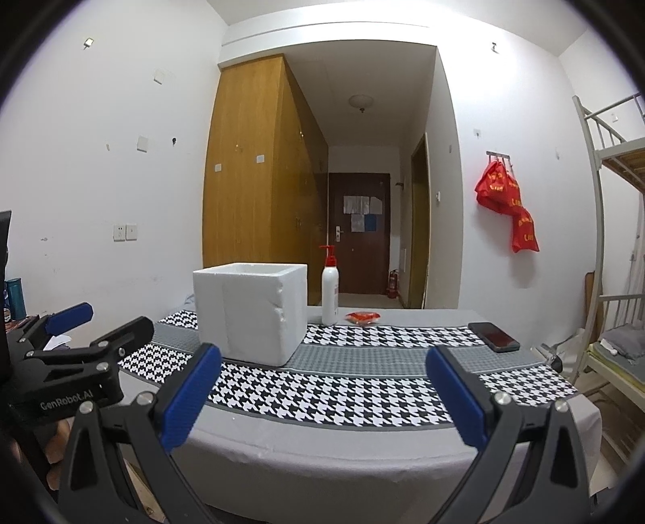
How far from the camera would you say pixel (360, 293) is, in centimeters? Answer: 410.7 cm
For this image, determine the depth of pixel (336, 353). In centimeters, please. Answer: 46.0 cm
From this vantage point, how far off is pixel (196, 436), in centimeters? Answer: 21.3 cm
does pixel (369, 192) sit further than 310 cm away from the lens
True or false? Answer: true
